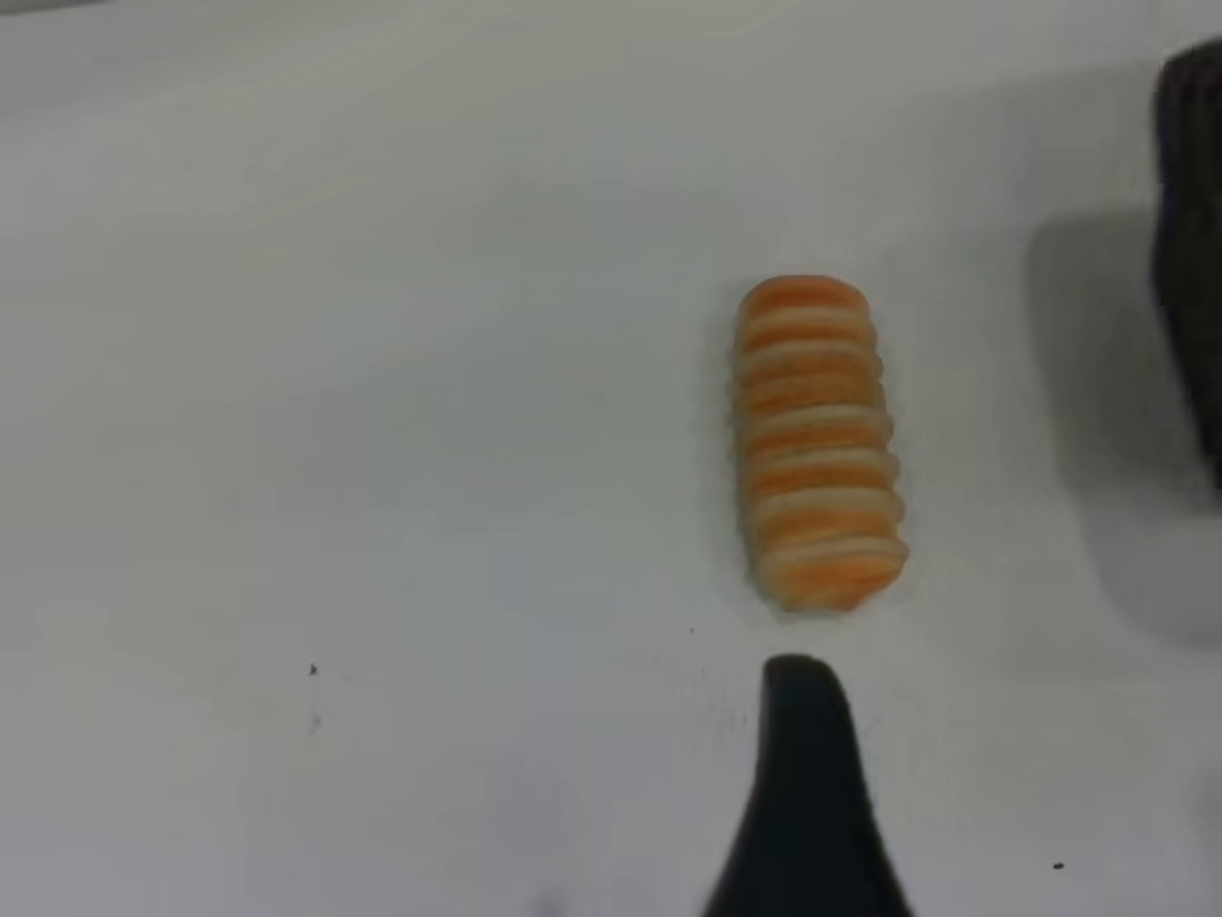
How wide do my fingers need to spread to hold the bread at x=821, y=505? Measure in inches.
About 2.5 inches, judging by the image.

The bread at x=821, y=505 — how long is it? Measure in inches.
Maybe 5.7 inches.

